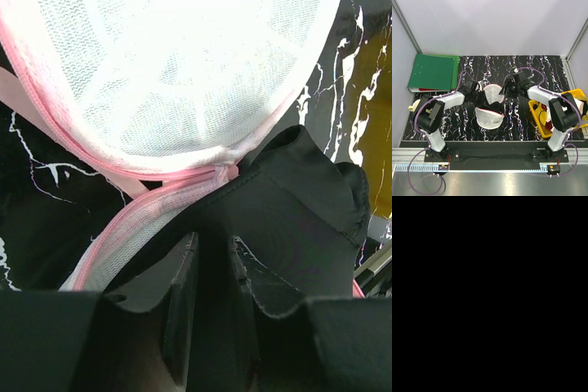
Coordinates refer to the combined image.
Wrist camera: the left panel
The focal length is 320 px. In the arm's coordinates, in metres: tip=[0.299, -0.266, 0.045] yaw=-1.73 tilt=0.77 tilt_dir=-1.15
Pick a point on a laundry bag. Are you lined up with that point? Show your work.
Laundry bag: pixel (175, 82)
Where the gripper would land if lowered straight down: (211, 240)
Offset right in the image: about -0.001 m
Offset up in the image: about 0.068 m
Image right, in the arm's axes = (cos(yaw), sin(yaw)) = (cos(-1.73), sin(-1.73)) = (-0.159, -0.987)
Image up, in the arm's axes = (-sin(yaw), cos(yaw)) = (0.987, -0.159)
Move = offset right * image right + offset up * image up = -0.001 * (-0.159, -0.987) + 0.068 * (0.987, -0.159) = (0.067, -0.010) m
Goal = tip + move = (0.299, -0.266) + (0.067, -0.010) = (0.366, -0.276) m
Length of the move = sqrt(0.067^2 + (-0.010)^2) = 0.068 m
Lined up (within 0.02 m)? 0.068 >= 0.02, so no
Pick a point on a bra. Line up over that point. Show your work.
Bra: pixel (297, 205)
Where the gripper would land if lowered straight down: (211, 240)
Offset right in the image: about 0.043 m
Offset up in the image: about 0.010 m
Image right, in the arm's axes = (cos(yaw), sin(yaw)) = (cos(-1.73), sin(-1.73)) = (-0.159, -0.987)
Image up, in the arm's axes = (-sin(yaw), cos(yaw)) = (0.987, -0.159)
Move = offset right * image right + offset up * image up = 0.043 * (-0.159, -0.987) + 0.010 * (0.987, -0.159) = (0.003, -0.044) m
Goal = tip + move = (0.299, -0.266) + (0.003, -0.044) = (0.302, -0.310) m
Length of the move = sqrt(0.003^2 + (-0.044)^2) = 0.044 m
Lined up before the move (within 0.02 m)? 0.044 >= 0.02, so no
